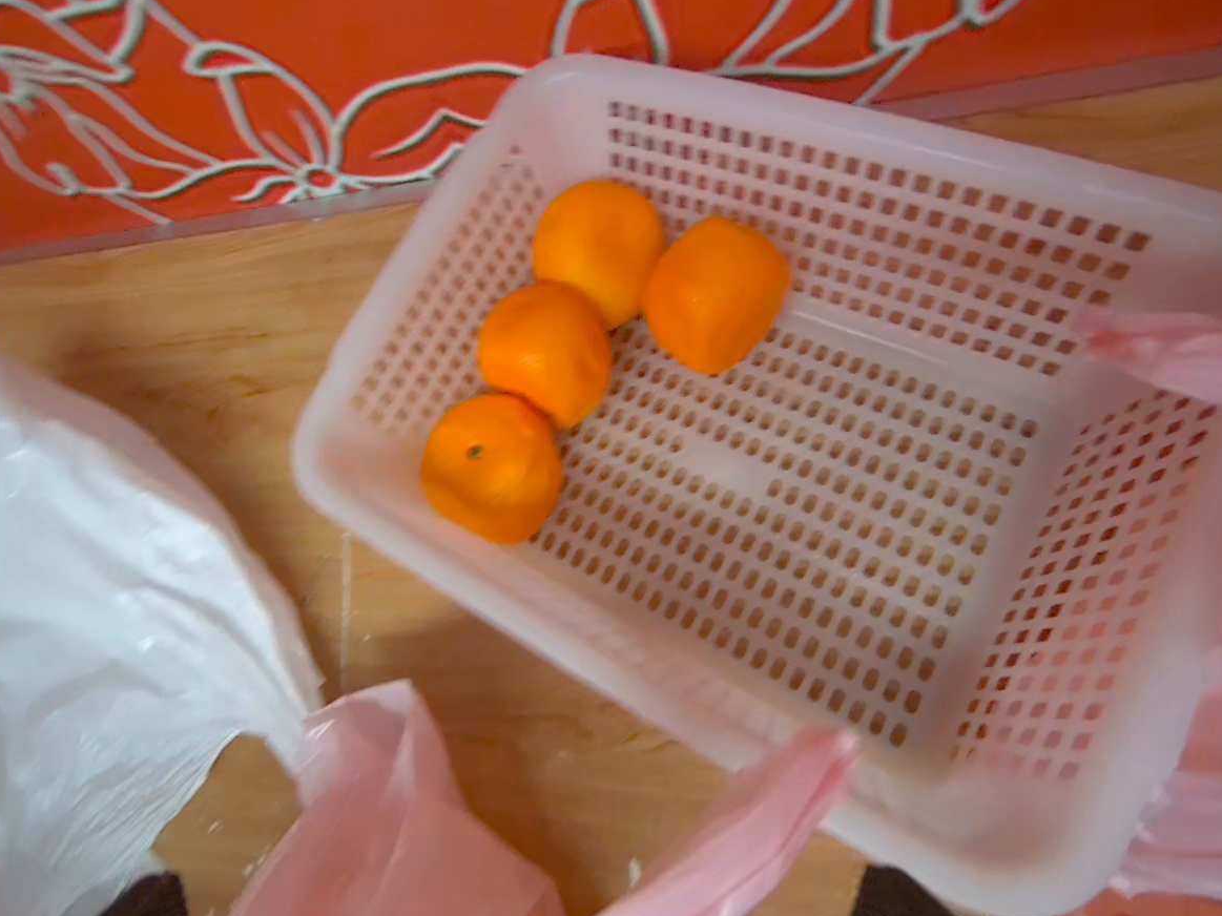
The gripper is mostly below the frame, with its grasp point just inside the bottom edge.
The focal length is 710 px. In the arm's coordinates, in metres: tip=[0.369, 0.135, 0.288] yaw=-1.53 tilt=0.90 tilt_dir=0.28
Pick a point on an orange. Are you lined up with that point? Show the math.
Orange: at (596, 250)
Spot straight below the gripper: (632, 876)
Error right in the image ≈ -0.021 m
Error up in the image ≈ 0.277 m
Image right, in the arm's axes = (cos(yaw), sin(yaw)) = (cos(-1.53), sin(-1.53)) = (0.041, -0.999)
Image up, in the arm's axes = (-sin(yaw), cos(yaw)) = (0.999, 0.041)
Move = error right * image right + error up * image up = -0.021 * (0.041, -0.999) + 0.277 * (0.999, 0.041) = (0.276, 0.032) m
Goal = tip + move = (0.369, 0.135) + (0.276, 0.032) = (0.645, 0.167) m
Length of the move = sqrt(0.276^2 + 0.032^2) = 0.278 m
Lined up (within 0.02 m)? 0.278 >= 0.02, so no
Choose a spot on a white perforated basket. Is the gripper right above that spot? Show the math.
White perforated basket: at (912, 535)
Spot straight below the gripper: (632, 876)
Error right in the image ≈ 0.120 m
Error up in the image ≈ 0.137 m
Image right, in the arm's axes = (cos(yaw), sin(yaw)) = (cos(-1.53), sin(-1.53)) = (0.041, -0.999)
Image up, in the arm's axes = (-sin(yaw), cos(yaw)) = (0.999, 0.041)
Move = error right * image right + error up * image up = 0.120 * (0.041, -0.999) + 0.137 * (0.999, 0.041) = (0.142, -0.114) m
Goal = tip + move = (0.369, 0.135) + (0.142, -0.114) = (0.511, 0.021) m
Length of the move = sqrt(0.142^2 + (-0.114)^2) = 0.182 m
Lined up (within 0.02 m)? 0.182 >= 0.02, so no
